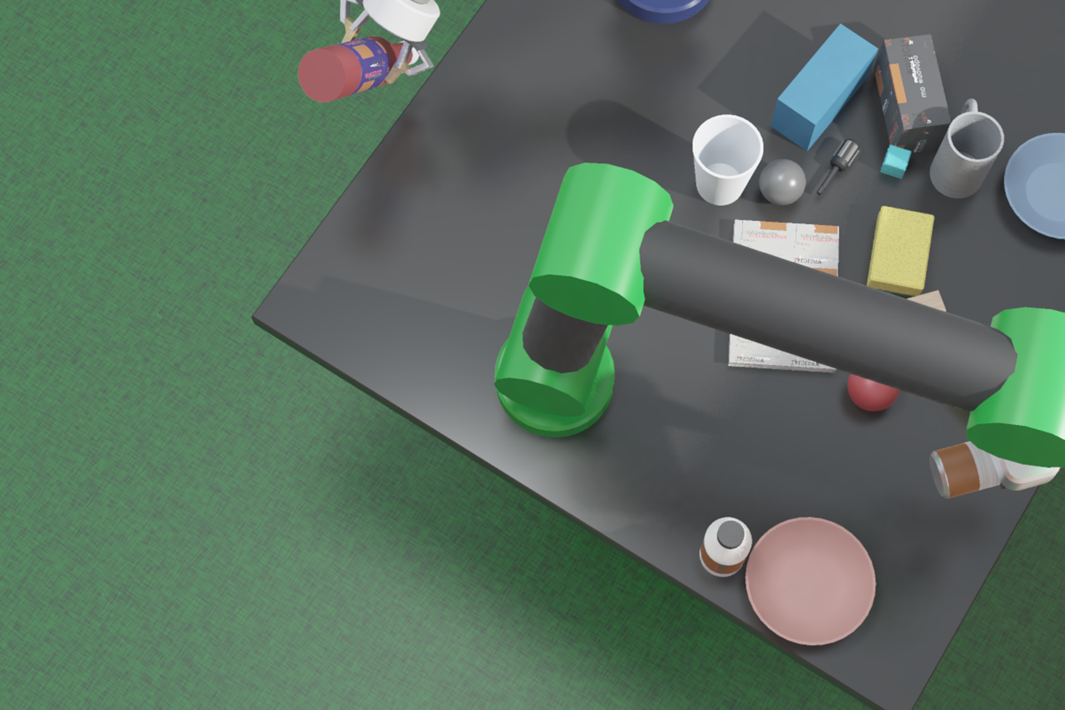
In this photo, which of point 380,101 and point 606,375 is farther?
point 380,101

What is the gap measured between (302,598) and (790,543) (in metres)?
1.031

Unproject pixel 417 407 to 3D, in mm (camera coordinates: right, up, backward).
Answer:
(-138, -63, -2059)

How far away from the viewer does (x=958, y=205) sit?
2136 mm

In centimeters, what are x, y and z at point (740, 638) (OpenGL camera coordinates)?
(33.0, -45.1, -272.6)

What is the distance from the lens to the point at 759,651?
271.9 centimetres

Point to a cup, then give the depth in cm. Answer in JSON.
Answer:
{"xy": [725, 157], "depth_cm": 214.0}

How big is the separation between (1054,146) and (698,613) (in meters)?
0.979

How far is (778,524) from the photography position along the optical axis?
1975mm

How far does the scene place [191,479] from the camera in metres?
2.823

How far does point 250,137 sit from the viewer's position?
9.919 feet

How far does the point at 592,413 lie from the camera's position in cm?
201.8

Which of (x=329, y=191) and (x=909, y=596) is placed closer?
(x=909, y=596)

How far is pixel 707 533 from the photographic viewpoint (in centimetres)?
192.5

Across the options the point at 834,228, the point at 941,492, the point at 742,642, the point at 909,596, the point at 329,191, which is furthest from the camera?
the point at 329,191

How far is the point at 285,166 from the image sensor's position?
9.856 ft

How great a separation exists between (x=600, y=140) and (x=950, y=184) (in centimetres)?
43.7

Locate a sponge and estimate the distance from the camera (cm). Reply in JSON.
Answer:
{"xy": [900, 252], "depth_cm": 208.0}

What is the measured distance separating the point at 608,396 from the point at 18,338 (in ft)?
4.277
